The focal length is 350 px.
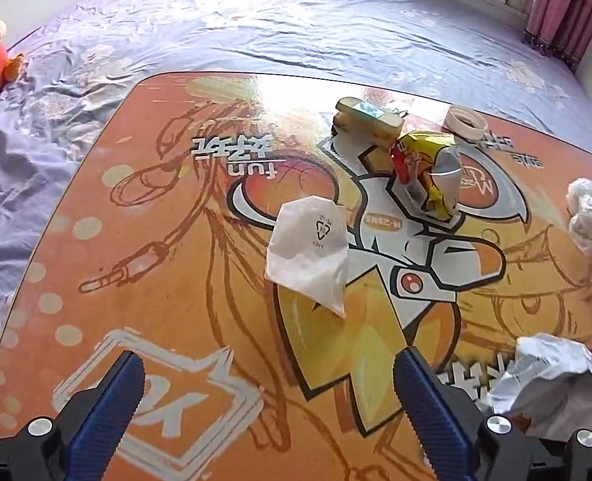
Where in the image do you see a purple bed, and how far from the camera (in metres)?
(329, 25), 0.949 metres

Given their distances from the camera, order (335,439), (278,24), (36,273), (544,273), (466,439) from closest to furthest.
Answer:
(466,439)
(335,439)
(36,273)
(544,273)
(278,24)

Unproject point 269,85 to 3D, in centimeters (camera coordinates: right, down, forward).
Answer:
(-2.1, -13.7, 28.7)

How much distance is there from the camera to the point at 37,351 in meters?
0.139

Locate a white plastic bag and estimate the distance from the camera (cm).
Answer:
[309, 248], 16.9 cm

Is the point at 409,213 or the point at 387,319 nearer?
the point at 387,319

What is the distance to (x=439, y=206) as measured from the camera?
19.7 cm

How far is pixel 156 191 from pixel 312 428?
163 millimetres

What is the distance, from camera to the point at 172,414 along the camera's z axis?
0.134 metres

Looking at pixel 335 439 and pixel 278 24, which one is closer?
pixel 335 439

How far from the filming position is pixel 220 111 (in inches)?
10.21

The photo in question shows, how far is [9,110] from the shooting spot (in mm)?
613

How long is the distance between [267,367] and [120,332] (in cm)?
7.5

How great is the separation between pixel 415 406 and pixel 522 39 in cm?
173.2

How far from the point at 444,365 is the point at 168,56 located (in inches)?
35.76

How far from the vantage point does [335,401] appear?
0.145 meters

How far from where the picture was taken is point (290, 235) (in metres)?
0.168

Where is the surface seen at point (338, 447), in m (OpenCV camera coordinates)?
(0.020, 0.090, 0.133)

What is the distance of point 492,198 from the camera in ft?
0.762
